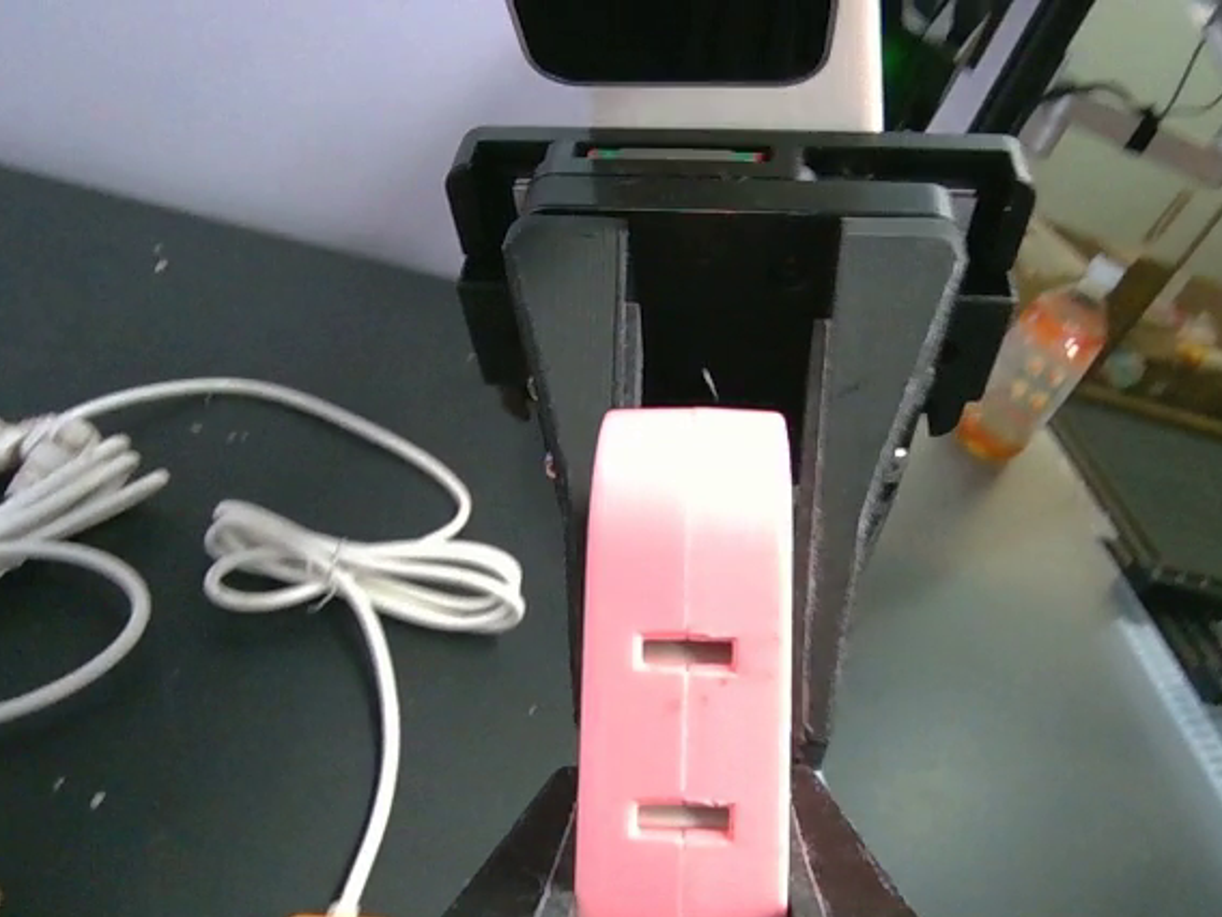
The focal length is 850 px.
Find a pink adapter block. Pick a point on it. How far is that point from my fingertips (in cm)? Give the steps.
Where the fingertips would meet: at (684, 814), depth ≈ 9.6 cm
Pink adapter block: at (683, 823), depth ≈ 6.4 cm
Forward = object depth − fingertip depth = 6.4 − 9.6 = -3.2 cm
Right of the fingertips ≈ 0.0 cm
Down from the fingertips ≈ -1.0 cm
Distance = √(forward² + right² + down²) = √((-3.2)² + 0.0² + (-1.0)²) = 3.4 cm
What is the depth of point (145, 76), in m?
0.651
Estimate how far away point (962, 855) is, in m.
0.492
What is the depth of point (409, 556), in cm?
46.8
